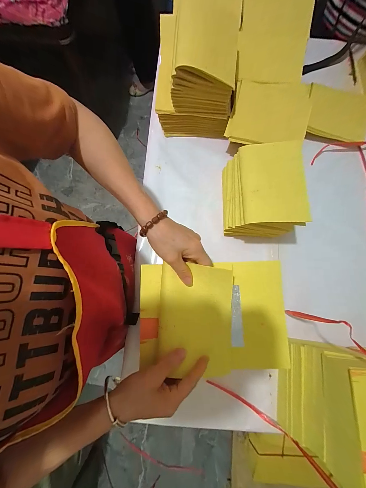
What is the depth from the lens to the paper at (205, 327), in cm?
31.0
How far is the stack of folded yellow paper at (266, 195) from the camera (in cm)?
41.5
